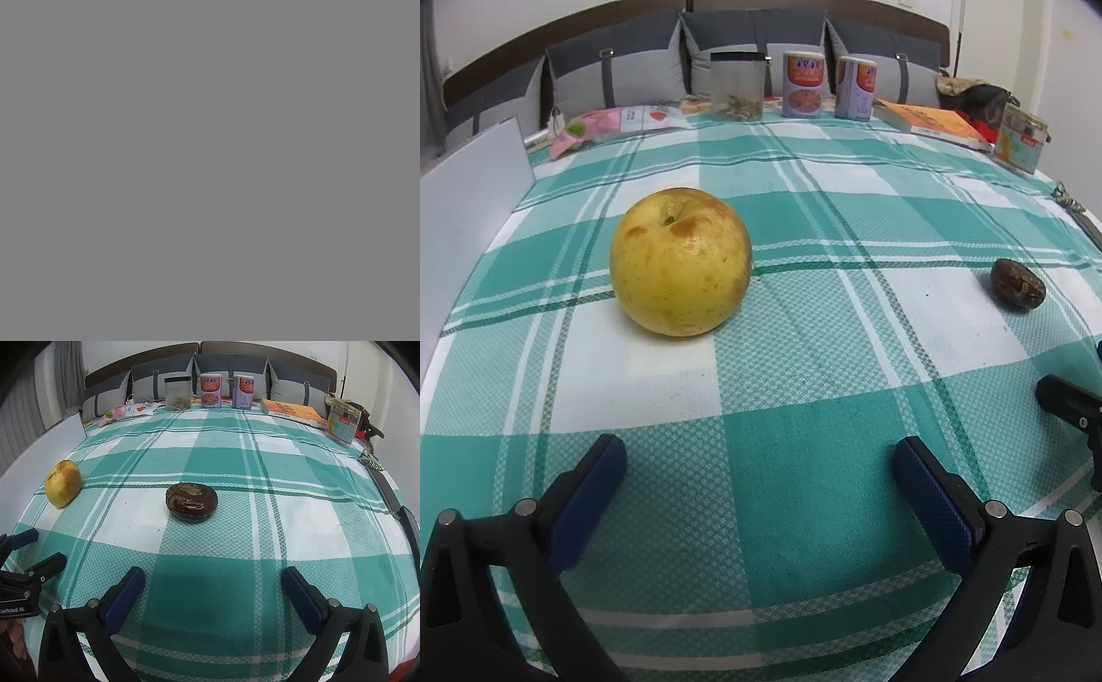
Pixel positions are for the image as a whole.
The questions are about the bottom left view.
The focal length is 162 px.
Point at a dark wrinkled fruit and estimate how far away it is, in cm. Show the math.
Location: (191, 501)
Opposite edges: (165, 499), (217, 504)
Span in the image = sqrt((217 - 165)**2 + (504 - 499)**2) = 52 px
Physical span ~ 4.4 cm
Distance from the camera = focal length * physical span / span in the image = 162 * 4.4 / 52 = 13.7 cm
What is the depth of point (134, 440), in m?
0.267
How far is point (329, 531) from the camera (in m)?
0.132
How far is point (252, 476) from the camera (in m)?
0.182
